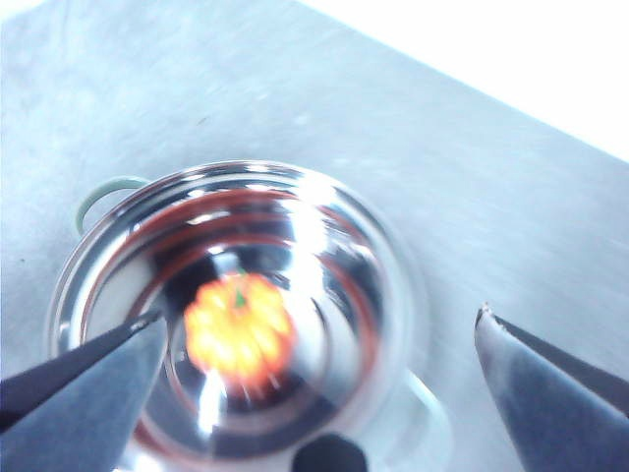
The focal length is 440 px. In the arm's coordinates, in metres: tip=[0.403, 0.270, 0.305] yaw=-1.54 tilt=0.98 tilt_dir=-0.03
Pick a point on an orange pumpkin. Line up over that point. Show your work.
Orange pumpkin: at (240, 329)
Where the gripper would land: (290, 439)
Offset right in the image ≈ -0.039 m
Offset up in the image ≈ 0.065 m
Image right, in the arm's axes = (cos(yaw), sin(yaw)) = (cos(-1.54), sin(-1.54)) = (0.031, -1.000)
Image up, in the arm's axes = (-sin(yaw), cos(yaw)) = (1.000, 0.031)
Move = offset right × image right + offset up × image up = -0.039 × (0.031, -1.000) + 0.065 × (1.000, 0.031) = (0.064, 0.041) m
New position = tip + move = (0.403, 0.270) + (0.064, 0.041) = (0.467, 0.311) m
Distance to move = √(0.064² + 0.041²) = 0.076 m
Lined up already (within 0.02 m)? 0.076 ≥ 0.02, so no
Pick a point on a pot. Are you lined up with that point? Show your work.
Pot: at (329, 247)
Where the gripper would land: (290, 439)
Offset right in the image ≈ 0.024 m
Offset up in the image ≈ 0.139 m
Image right, in the arm's axes = (cos(yaw), sin(yaw)) = (cos(-1.54), sin(-1.54)) = (0.031, -1.000)
Image up, in the arm's axes = (-sin(yaw), cos(yaw)) = (1.000, 0.031)
Move = offset right × image right + offset up × image up = 0.024 × (0.031, -1.000) + 0.139 × (1.000, 0.031) = (0.140, -0.020) m
New position = tip + move = (0.403, 0.270) + (0.140, -0.020) = (0.543, 0.250) m
Distance to move = √(0.140² + (-0.020)²) = 0.141 m
Lined up (within 0.02 m)? 0.141 ≥ 0.02, so no
